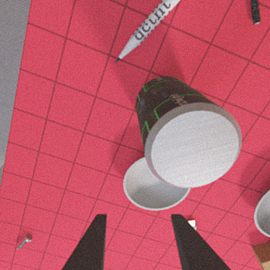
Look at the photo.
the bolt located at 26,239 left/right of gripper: left
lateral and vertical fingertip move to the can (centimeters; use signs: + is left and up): -3.1, 3.7
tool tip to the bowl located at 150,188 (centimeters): 18.2
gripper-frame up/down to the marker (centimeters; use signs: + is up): 10.1
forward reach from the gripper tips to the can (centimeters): 3.4
